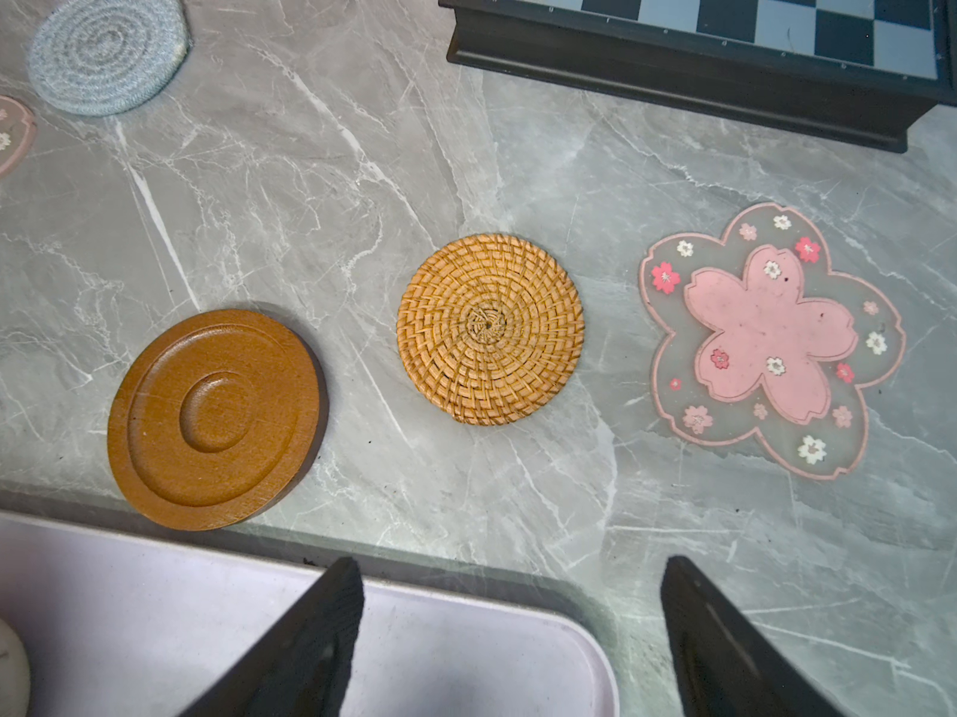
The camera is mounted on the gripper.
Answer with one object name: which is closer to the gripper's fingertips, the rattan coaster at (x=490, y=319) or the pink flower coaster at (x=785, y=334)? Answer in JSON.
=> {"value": "rattan coaster"}
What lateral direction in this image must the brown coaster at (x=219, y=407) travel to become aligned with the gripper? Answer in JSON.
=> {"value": "right"}
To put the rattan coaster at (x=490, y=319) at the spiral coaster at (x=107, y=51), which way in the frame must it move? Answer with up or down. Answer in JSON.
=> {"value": "up"}
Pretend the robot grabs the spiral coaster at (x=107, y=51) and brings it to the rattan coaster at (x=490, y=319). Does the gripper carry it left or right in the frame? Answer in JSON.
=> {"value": "right"}
